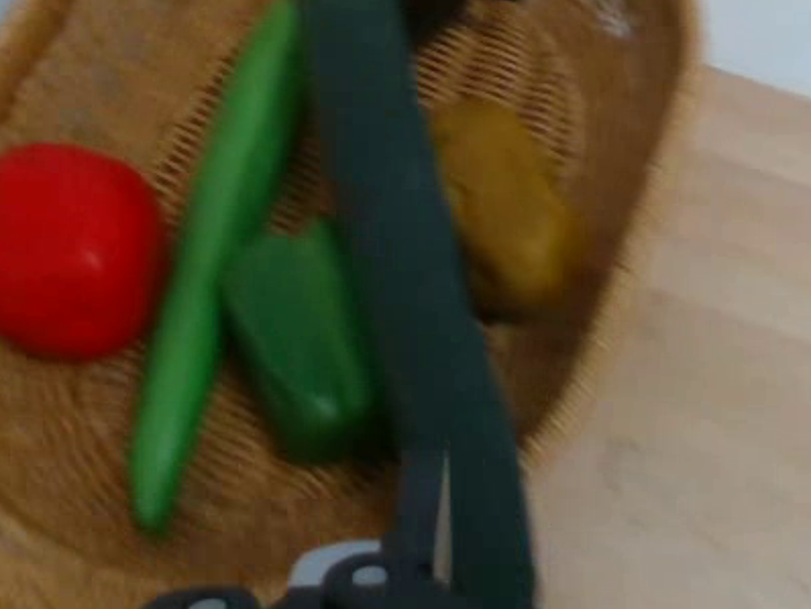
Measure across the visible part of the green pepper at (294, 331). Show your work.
Physical size ≈ 8.6 cm
Endpoints: (265, 233), (332, 459)
Size in pixels = √((332 - 265)² + (459 - 233)²) = 236 px
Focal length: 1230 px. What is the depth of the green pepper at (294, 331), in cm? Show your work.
Distance = focal length · physical size / size in pixels = 1230 · 8.6 / 236 = 44.8 cm
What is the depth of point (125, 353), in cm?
49.2
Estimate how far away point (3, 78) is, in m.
0.48
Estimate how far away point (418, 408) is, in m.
0.38
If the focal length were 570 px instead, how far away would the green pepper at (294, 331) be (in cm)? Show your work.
Distance = focal length · physical size / size in pixels = 570 · 8.6 / 236 = 20.8 cm
